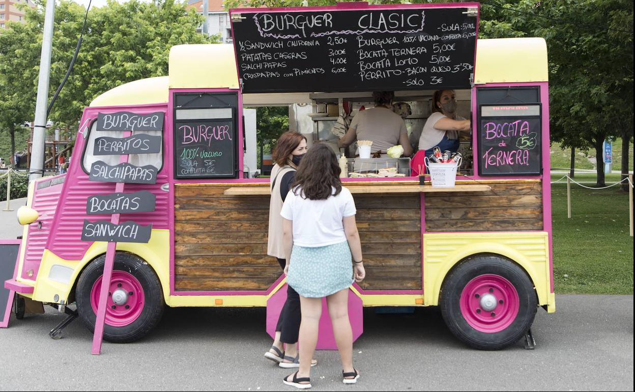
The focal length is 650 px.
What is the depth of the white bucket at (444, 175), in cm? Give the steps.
Endpoints: (427, 167), (458, 167)
True span ≈ 25.3 cm
Span in pixels = 458 - 427 = 31 px
Distance = focal length * true span / span in pixels = 650 * 25.3 / 31 = 530.5 cm
